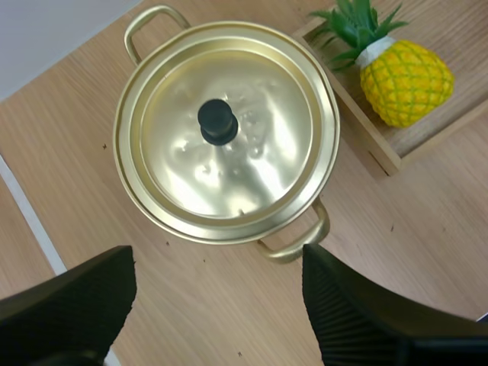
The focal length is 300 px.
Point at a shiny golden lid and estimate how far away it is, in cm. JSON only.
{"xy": [244, 159], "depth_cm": 21.5}
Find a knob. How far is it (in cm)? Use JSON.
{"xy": [217, 121], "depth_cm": 19.4}
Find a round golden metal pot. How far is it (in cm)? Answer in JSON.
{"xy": [325, 106], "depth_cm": 21.5}
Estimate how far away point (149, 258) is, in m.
0.286
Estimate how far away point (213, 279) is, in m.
0.278
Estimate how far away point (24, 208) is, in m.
0.306
